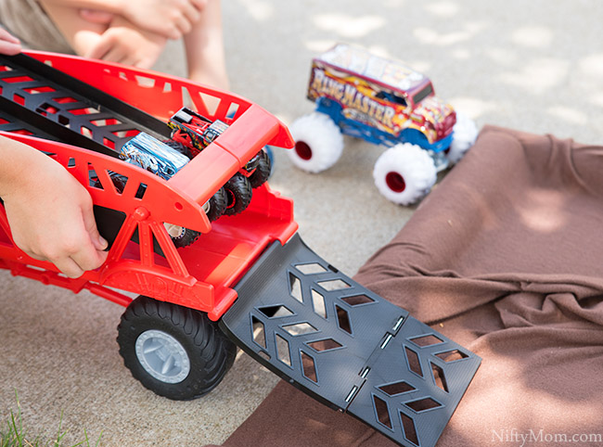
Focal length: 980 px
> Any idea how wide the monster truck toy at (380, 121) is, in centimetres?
12.2 cm
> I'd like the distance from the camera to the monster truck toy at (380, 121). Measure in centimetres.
99.1 cm
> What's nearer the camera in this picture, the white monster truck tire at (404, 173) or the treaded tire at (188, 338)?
the treaded tire
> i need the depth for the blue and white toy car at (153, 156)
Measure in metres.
0.744 m
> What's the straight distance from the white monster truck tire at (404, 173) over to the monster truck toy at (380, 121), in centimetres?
6.2 cm
